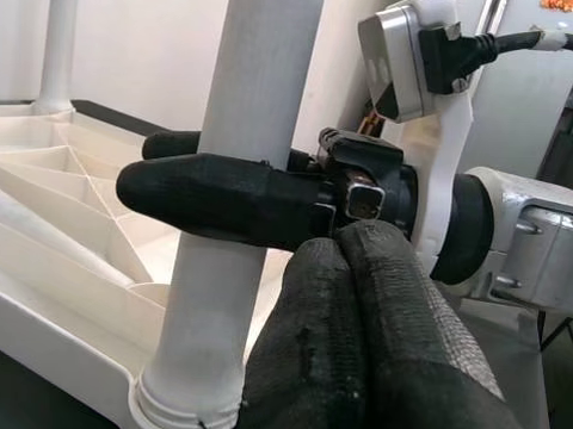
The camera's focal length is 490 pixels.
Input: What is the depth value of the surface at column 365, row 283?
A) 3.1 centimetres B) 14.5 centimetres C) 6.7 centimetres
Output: C
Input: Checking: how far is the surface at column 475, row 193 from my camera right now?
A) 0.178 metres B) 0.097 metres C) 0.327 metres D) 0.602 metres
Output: A
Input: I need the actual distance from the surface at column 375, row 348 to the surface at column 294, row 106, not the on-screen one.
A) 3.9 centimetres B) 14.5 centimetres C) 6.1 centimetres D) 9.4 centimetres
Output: D
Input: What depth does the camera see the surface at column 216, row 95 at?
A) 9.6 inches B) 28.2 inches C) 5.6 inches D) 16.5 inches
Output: C
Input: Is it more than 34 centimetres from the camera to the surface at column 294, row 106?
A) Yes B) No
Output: B
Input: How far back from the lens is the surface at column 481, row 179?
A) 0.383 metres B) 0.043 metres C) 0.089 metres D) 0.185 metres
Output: D
